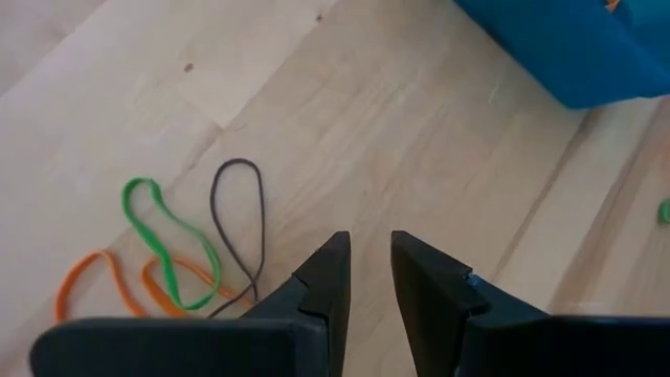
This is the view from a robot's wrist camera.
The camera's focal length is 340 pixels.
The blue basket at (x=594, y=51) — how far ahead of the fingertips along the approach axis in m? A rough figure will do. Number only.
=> 0.12
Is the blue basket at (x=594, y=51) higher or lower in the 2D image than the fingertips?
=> higher
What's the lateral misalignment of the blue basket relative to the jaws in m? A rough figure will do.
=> 0.14 to the right
